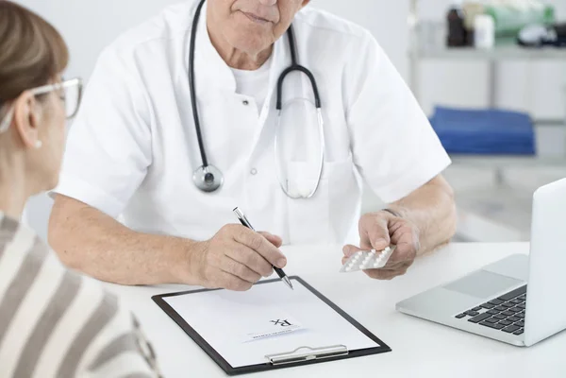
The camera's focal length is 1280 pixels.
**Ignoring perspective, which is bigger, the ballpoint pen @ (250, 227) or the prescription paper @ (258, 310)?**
prescription paper

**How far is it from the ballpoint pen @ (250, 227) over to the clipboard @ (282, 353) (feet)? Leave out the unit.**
0.9

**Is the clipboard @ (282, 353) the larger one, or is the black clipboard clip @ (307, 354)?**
clipboard

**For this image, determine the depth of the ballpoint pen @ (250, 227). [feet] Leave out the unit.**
6.6

